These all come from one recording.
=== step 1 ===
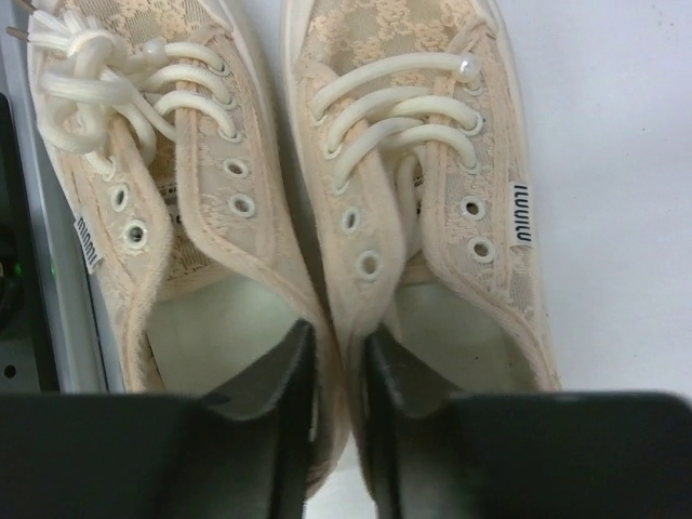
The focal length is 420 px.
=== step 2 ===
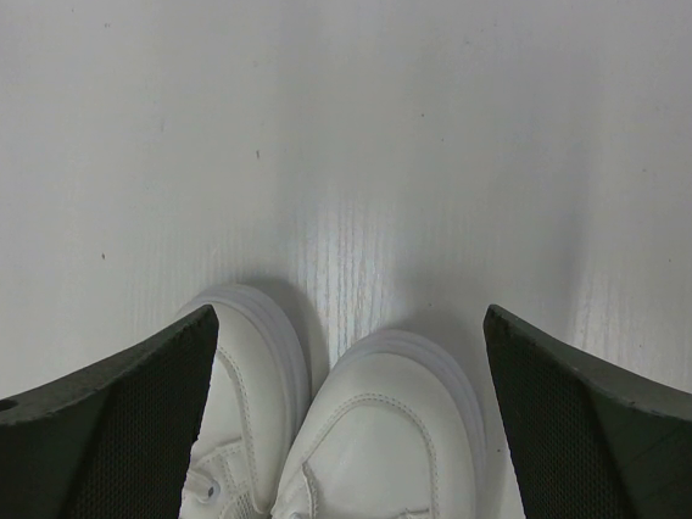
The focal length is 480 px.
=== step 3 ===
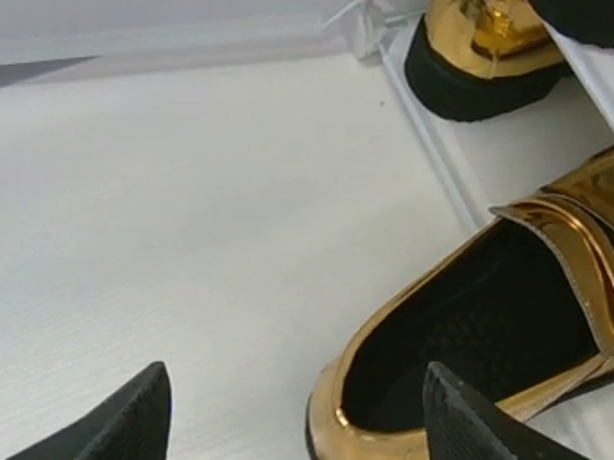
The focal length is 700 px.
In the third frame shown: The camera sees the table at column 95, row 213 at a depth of 16.0 in.
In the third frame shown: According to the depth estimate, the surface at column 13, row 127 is 17.1 in from the camera.
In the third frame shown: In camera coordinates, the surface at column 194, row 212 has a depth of 16.1 in.
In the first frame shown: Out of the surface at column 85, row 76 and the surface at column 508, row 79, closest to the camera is the surface at column 85, row 76.
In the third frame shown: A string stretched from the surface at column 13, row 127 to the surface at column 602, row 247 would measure 13.5 in.
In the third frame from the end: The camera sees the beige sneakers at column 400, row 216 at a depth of 4.9 in.
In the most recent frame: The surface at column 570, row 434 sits 13.8 in from the camera.
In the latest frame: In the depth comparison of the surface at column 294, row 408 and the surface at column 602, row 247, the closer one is the surface at column 602, row 247.
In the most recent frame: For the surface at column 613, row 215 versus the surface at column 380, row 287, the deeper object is the surface at column 380, row 287.
